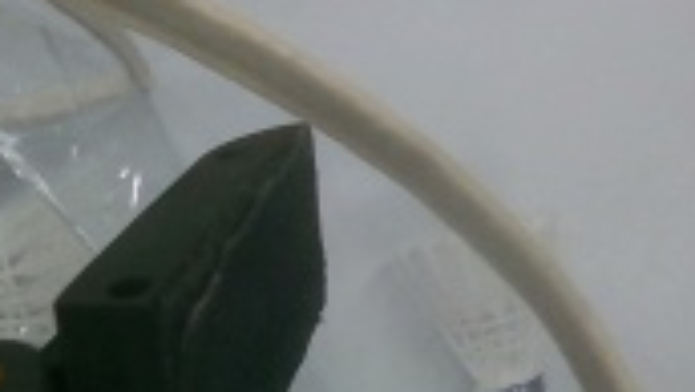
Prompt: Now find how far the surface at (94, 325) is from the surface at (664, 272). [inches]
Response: ~13 in

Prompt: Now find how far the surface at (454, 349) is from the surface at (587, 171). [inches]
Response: ~4 in

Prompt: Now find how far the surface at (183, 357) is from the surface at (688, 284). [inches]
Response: ~13 in

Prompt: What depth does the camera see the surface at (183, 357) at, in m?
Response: ~0.07 m

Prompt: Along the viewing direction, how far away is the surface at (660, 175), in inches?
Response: ~15 in

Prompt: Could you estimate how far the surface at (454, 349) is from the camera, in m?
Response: ~0.32 m

